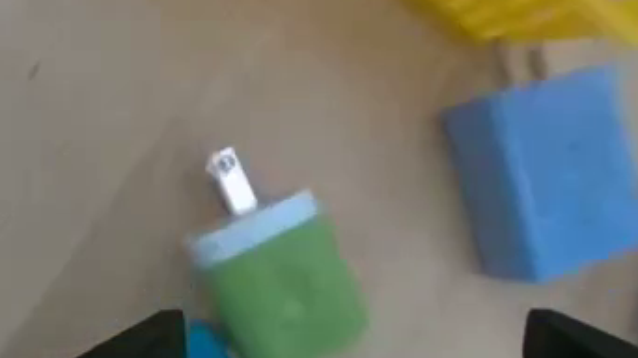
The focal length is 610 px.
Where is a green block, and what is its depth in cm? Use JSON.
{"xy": [278, 276], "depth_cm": 15.3}
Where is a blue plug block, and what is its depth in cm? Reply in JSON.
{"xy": [540, 135], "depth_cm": 16.9}
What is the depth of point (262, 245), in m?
0.151
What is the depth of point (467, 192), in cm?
18.8
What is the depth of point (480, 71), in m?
0.191
